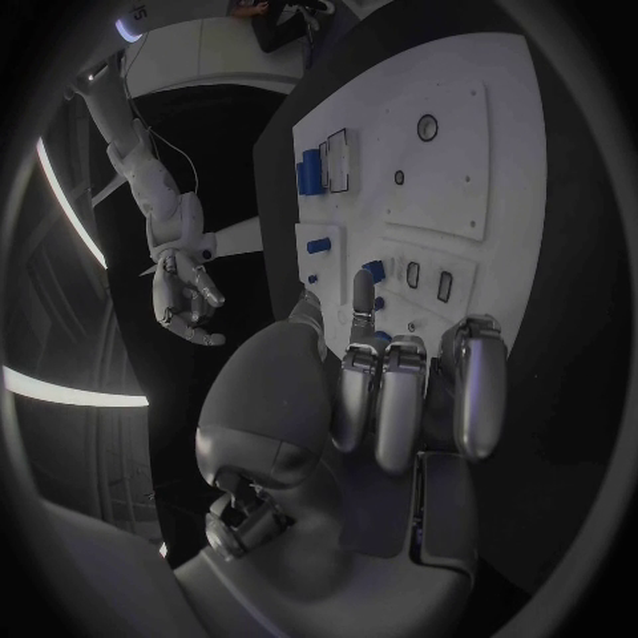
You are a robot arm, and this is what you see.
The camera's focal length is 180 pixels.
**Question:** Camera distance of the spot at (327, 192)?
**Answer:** 26.7cm

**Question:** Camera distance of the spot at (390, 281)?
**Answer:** 20.7cm

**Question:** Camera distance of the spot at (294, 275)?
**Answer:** 48.3cm

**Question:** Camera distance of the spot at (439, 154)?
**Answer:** 11.3cm

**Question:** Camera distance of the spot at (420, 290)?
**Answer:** 17.5cm

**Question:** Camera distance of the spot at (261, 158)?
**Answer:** 47.4cm

